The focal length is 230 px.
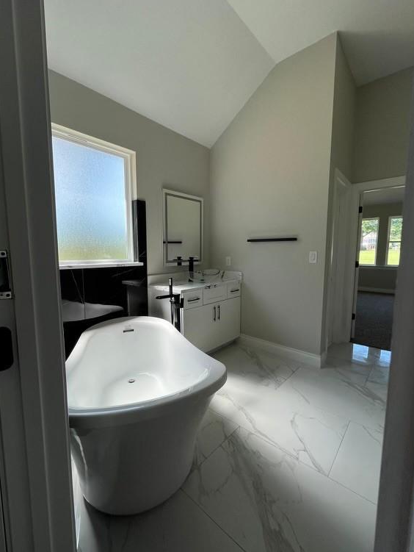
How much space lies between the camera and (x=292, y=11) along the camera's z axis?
74.3 inches

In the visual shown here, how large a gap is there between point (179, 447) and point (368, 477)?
106 cm

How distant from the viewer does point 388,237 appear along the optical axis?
6.10m

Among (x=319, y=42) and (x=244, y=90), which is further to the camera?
(x=244, y=90)

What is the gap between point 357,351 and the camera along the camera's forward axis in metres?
2.74

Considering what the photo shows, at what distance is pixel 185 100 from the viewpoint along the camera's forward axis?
2.36 meters

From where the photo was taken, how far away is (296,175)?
7.76ft

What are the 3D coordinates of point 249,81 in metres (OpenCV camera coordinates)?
(0.45, -2.08, 2.48)

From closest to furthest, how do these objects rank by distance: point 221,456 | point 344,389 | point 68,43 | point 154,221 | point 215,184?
point 221,456
point 68,43
point 344,389
point 154,221
point 215,184

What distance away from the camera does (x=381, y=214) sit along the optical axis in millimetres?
6111

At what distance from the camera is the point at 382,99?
8.40 feet

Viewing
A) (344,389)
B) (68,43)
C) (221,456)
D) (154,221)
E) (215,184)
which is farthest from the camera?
(215,184)

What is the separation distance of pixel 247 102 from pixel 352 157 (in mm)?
1411

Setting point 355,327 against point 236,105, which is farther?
point 355,327

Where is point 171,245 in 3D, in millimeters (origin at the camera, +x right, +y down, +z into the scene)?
(-414, -351, 2688)

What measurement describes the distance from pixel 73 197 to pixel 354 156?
3117mm

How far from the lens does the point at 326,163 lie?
217 centimetres

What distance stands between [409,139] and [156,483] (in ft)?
4.68

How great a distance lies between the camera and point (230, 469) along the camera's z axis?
1.26 m

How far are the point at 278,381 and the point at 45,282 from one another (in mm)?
2115

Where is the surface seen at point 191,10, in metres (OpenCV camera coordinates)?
(-0.11, -2.02, 1.76)

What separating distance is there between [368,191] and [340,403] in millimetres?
2385

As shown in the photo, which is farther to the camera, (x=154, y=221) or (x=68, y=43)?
(x=154, y=221)
